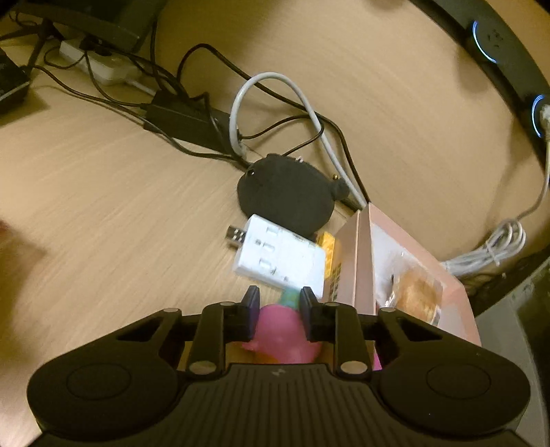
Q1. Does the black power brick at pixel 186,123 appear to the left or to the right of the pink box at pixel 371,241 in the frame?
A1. left

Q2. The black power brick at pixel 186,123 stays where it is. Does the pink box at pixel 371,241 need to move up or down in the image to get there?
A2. up

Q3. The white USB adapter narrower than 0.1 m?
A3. yes

